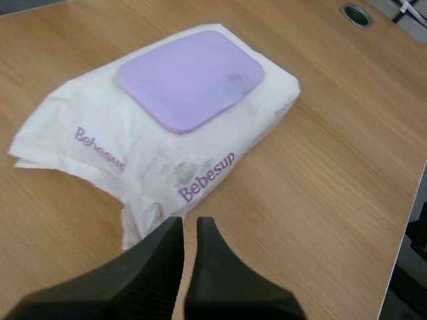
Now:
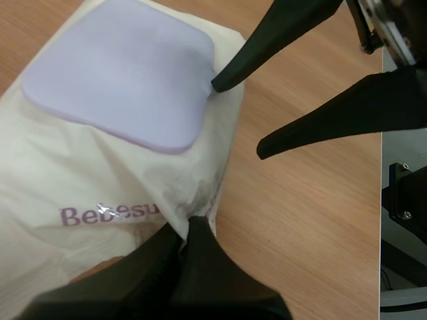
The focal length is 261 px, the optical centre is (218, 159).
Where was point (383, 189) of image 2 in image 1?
[410, 222]
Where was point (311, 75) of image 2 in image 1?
[361, 106]
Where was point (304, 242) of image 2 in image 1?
[323, 244]
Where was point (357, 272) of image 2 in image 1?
[365, 282]
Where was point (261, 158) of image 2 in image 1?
moved
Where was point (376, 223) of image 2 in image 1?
[395, 247]
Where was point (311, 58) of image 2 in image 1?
[365, 91]
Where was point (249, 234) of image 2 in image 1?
[278, 226]
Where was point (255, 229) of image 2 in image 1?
[283, 223]
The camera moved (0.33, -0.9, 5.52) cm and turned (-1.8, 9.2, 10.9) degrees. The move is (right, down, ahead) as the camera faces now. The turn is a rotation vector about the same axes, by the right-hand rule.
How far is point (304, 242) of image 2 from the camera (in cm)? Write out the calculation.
Match in image 1: (323, 244)
Lens distortion: small
Corrected for the turn = (323, 244) rotated by (1.8, -9.2, -10.9) degrees = (289, 215)
Disparity in y = 215 - 242 = -27 px
Pixels from centre = 215 - 159 = 56 px
Depth = (focal length · move down - pixels from centre · move ahead) / disparity = (261 · (-0.9) - 56 · 5.52) / (-27) = (-234.9 - 309.12) / (-27) = -544.02 / (-27) = 20.1 cm
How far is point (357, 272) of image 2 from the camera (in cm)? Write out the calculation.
Match in image 1: (365, 282)
Lens distortion: small
Corrected for the turn = (365, 282) rotated by (1.8, -9.2, -10.9) degrees = (330, 240)
Disparity in y = 240 - 272 = -32 px
Pixels from centre = 240 - 159 = 81 px
Depth = (focal length · move down - pixels from centre · move ahead) / disparity = (261 · (-0.9) - 81 · 5.52) / (-32) = (-234.9 - 447.12) / (-32) = -682.02 / (-32) = 21.3 cm
